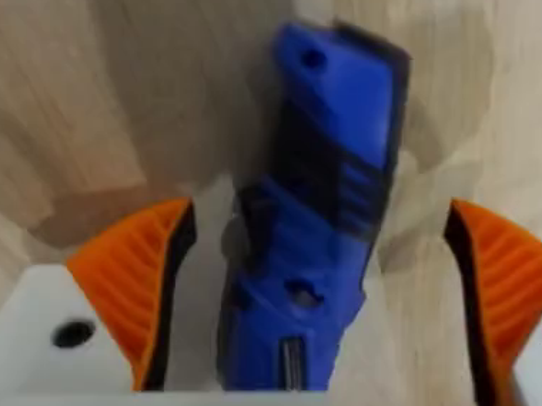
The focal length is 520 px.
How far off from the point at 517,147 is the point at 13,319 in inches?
8.38

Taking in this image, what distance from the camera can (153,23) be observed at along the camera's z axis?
0.535 feet

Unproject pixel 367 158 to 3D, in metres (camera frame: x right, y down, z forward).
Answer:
(0.029, -0.013, 0.153)

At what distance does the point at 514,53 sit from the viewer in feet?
0.67

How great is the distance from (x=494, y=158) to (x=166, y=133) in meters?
0.15

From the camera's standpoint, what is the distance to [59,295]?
0.15 m

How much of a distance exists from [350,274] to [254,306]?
47 millimetres

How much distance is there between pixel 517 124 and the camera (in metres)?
0.23

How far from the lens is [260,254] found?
0.18 metres

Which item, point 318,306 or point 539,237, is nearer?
point 318,306

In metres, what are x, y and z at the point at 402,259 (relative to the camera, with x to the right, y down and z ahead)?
(0.068, 0.029, 0.264)

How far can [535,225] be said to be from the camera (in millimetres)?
276

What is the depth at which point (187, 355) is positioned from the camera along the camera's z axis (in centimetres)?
26.4

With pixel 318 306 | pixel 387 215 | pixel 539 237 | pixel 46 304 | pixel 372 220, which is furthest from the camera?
pixel 539 237

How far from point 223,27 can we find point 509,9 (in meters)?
0.11

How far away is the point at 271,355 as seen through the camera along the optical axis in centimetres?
20.6

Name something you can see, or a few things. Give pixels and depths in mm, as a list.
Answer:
- screwdriver [323,190]: 160 mm

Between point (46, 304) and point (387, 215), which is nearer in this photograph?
point (46, 304)
